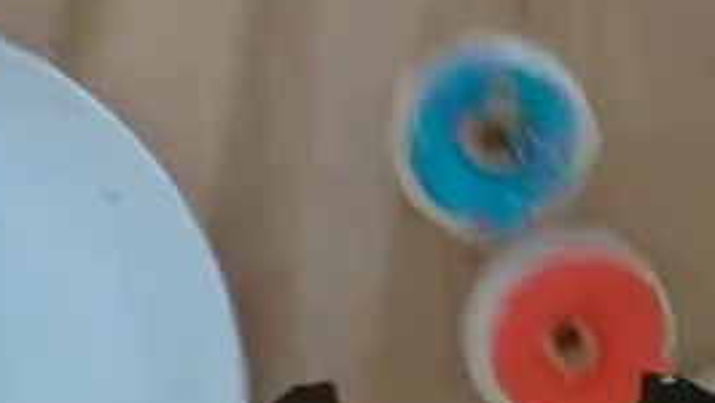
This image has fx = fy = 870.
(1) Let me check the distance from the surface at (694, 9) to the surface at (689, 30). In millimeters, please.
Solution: roughly 6 mm
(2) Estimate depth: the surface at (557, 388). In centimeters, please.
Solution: Depth: 21.6 cm.
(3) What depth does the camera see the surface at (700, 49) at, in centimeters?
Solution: The depth is 24.2 cm.
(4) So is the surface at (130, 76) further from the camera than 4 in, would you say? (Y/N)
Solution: Y
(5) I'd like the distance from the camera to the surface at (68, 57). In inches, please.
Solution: That's 9.9 in.
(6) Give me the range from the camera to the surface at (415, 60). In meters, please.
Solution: Roughly 0.246 m.
